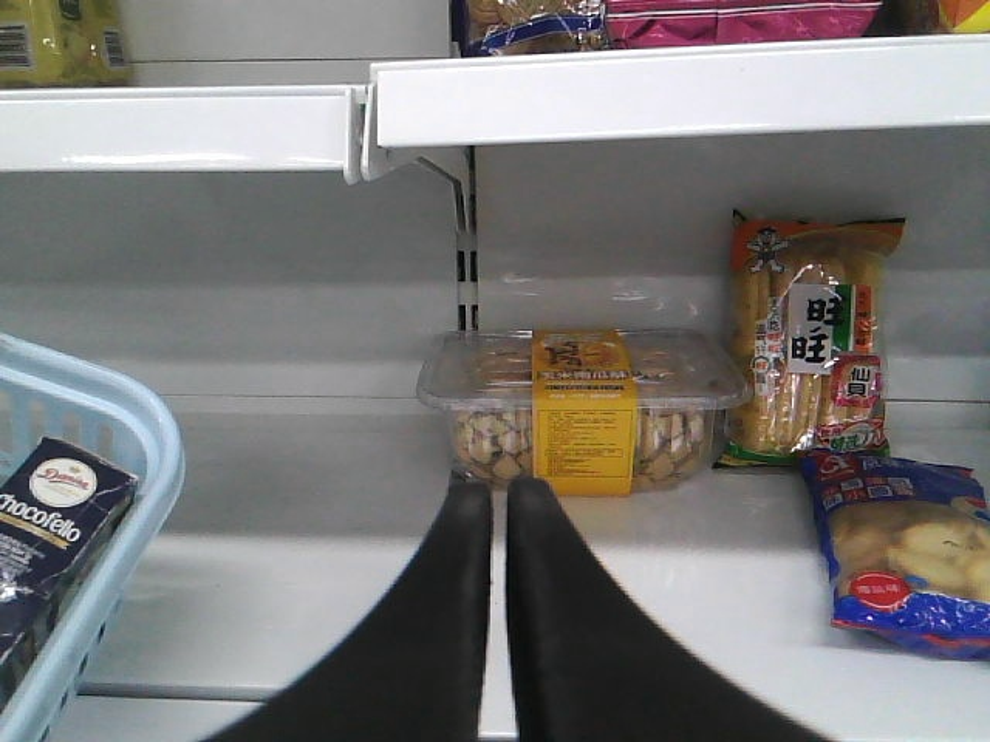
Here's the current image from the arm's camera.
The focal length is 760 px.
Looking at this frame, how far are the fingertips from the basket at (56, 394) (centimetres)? About 30.7 cm
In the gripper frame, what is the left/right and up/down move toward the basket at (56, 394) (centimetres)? Left by 19.9 cm, down by 7.5 cm
